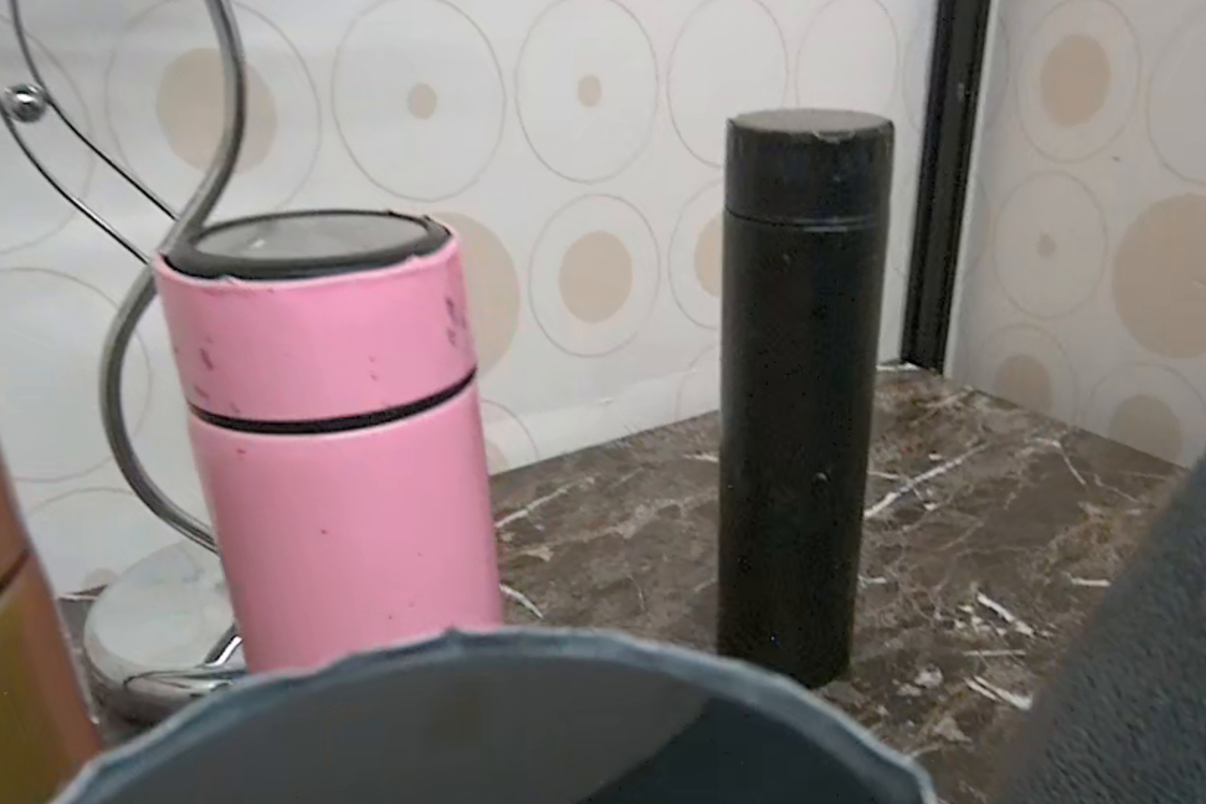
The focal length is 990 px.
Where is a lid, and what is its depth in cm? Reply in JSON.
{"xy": [278, 246], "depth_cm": 20.4}
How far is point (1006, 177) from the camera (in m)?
0.790
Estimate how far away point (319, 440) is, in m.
0.202
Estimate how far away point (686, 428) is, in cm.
69.8
